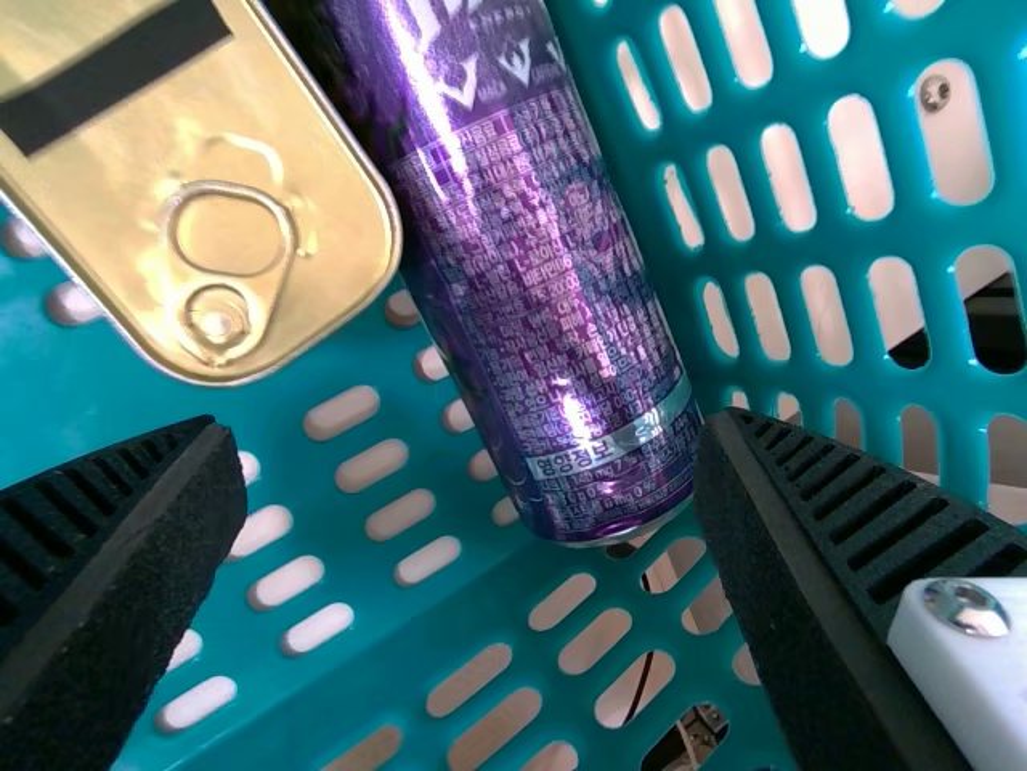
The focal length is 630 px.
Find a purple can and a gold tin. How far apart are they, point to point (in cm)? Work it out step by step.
Purple can: pixel (522, 269), depth ≈ 13.3 cm
Gold tin: pixel (180, 161), depth ≈ 11.4 cm
Offset across the image ≈ 6.5 cm
Depth offset = 13.3 − 11.4 = 1.9 cm
Straight-line distance = √(offset across the image² + depth offset²) = √(6.5² + 1.9²) = 6.8 cm
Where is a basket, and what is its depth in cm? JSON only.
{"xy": [382, 577], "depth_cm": 18.8}
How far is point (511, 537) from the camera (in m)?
0.20
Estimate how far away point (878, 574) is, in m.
0.07
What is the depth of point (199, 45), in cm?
11.3
